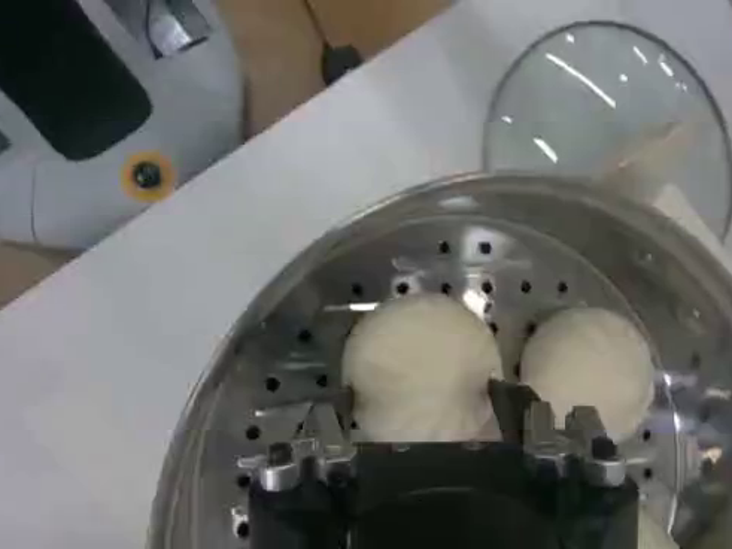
**Question:** Which one is farther, camera-wise: the spot at (407, 61) or the baozi at pixel (421, 366)?
**Answer:** The spot at (407, 61)

**Question:** How far does the spot at (518, 240) lie from the point of view of this shot? No need to be exact.
**Answer:** ~277 millimetres

**Question:** So is the spot at (343, 46) further from the camera than 3000 millimetres, would you say? (yes/no)
**Answer:** No

**Question:** Determine whether the spot at (243, 161) is positioned at a distance of less than 200 millimetres from the camera. (yes/no)
**Answer:** No

**Question:** Depth-wise, how much farther is the spot at (29, 205) than the spot at (242, 516)? No need to be exact.
**Answer:** ~640 millimetres

**Question:** How far away does the spot at (503, 188) sit from the point where this was shot? No need to be exact.
**Answer:** ~206 millimetres

**Question:** Estimate the distance that separates the baozi at pixel (421, 366) and the spot at (503, 188). No need to be exact.
**Answer:** ~83 millimetres

